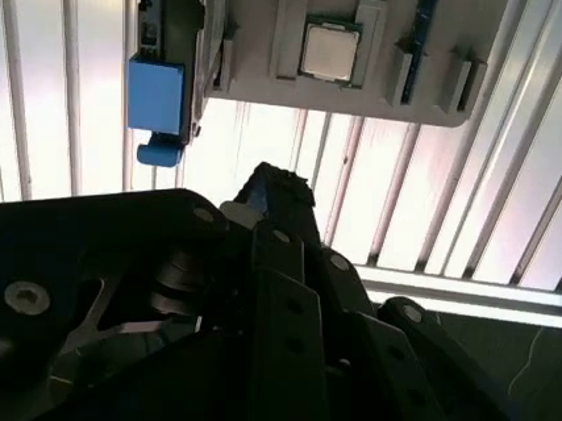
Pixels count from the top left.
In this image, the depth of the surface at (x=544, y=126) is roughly 37.6 cm.
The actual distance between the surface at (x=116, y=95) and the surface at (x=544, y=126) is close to 29.8 cm.
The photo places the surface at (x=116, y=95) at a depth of 36.0 cm.
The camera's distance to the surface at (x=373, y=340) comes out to 9.6 cm.
